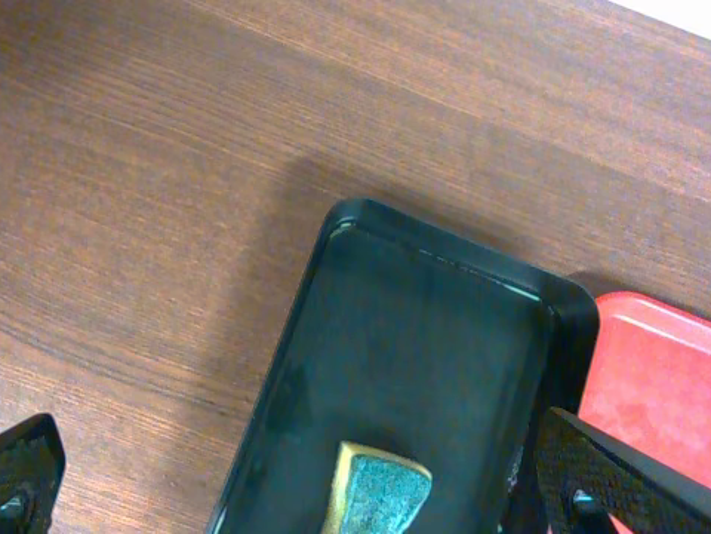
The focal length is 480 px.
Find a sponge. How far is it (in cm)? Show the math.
Position in the image: (382, 497)
Opposite edges: (332, 487), (420, 506)
Apparent span = √((420 − 332)² + (506 − 487)²) = 90 px
Actual span ≈ 5.3 cm
Depth = focal length × actual span / apparent span = 480 × 5.3 / 90 = 28.3 cm
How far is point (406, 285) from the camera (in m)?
0.335
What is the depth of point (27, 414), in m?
0.299
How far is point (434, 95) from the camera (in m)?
0.370
